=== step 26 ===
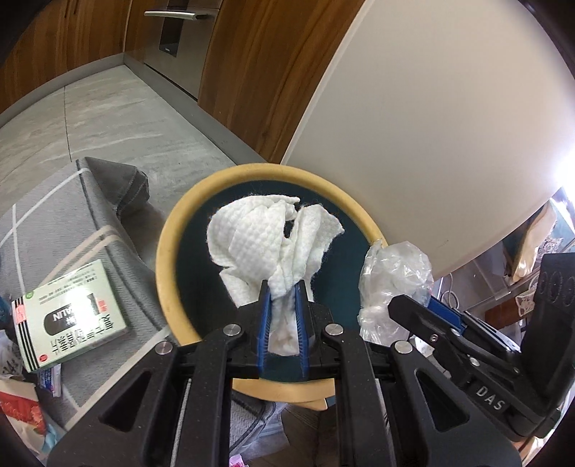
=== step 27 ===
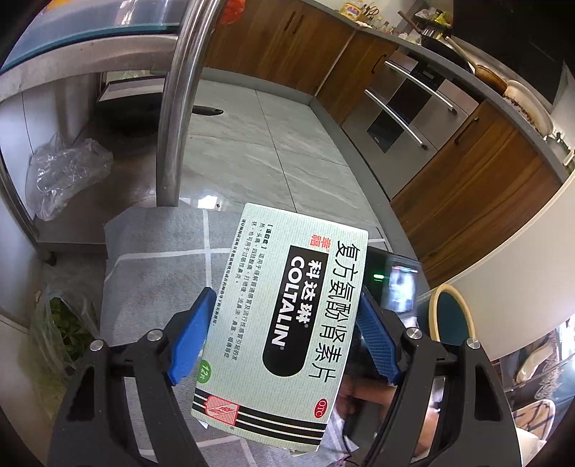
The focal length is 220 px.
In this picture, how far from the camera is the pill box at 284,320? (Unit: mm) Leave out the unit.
96
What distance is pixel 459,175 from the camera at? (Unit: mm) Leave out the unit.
582
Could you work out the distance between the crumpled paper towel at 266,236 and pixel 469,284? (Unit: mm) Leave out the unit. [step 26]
1017
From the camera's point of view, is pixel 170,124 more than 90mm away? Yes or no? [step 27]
Yes
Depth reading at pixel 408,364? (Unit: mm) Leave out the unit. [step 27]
58
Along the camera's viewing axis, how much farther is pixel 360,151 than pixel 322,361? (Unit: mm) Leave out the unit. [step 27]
968
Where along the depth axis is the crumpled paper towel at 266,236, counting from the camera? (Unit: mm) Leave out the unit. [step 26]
115
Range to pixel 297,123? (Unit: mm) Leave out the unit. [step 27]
1200
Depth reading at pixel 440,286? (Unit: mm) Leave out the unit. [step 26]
583
